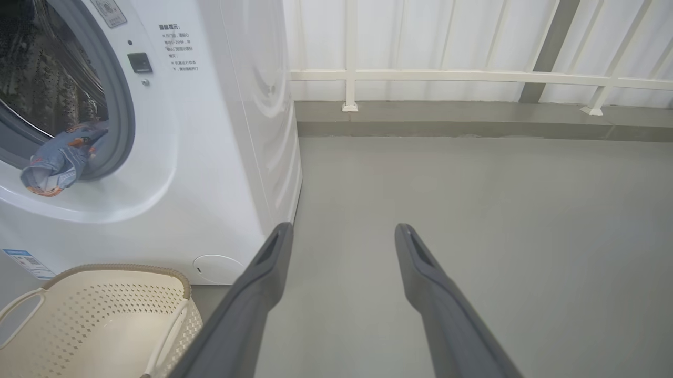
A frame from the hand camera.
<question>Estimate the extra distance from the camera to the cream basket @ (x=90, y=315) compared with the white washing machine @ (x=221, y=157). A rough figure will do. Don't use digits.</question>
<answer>one hundred fifty-three millimetres</answer>
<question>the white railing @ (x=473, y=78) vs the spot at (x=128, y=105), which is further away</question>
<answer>the white railing @ (x=473, y=78)</answer>
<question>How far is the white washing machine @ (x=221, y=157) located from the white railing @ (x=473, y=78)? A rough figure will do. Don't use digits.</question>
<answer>one thousand one hundred eighty-four millimetres</answer>
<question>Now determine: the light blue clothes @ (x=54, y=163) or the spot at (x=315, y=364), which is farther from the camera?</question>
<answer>the spot at (x=315, y=364)</answer>
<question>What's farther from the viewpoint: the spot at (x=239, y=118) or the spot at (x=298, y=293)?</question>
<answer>the spot at (x=298, y=293)</answer>
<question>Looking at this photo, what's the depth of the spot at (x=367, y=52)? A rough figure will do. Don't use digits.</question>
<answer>one thousand one hundred twenty-seven millimetres</answer>
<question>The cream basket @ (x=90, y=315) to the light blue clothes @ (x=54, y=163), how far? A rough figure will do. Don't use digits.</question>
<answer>three hundred thirty-nine millimetres</answer>
